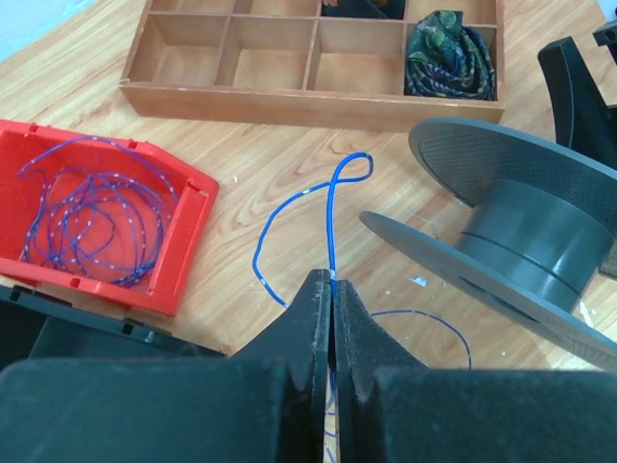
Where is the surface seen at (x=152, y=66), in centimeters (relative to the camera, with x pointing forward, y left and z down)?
(48.6, 15.8, -16.8)

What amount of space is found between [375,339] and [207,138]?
1.322ft

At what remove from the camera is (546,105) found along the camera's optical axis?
43.7 centimetres

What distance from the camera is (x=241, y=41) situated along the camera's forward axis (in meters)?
0.48

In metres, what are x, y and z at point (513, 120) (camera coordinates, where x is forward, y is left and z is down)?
(0.435, -0.195, -0.106)

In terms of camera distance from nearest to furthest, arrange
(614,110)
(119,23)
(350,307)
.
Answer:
1. (350,307)
2. (614,110)
3. (119,23)

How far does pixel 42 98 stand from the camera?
1.648ft

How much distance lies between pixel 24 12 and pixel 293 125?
1.051 ft

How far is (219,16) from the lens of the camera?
45.6 cm

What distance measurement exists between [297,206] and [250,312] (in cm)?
10.2

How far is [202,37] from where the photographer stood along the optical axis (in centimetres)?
48.5

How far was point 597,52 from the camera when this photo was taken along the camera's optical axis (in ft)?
1.48

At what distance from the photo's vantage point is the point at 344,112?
42.5 centimetres

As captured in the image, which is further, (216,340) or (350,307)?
(216,340)

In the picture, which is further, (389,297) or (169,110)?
(169,110)

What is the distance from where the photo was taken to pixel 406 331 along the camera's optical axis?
37.9cm

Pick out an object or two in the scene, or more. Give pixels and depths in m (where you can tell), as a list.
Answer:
- cable [330, 209]
- tray [300, 105]: 0.425 m

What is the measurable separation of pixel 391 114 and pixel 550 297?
0.24 m
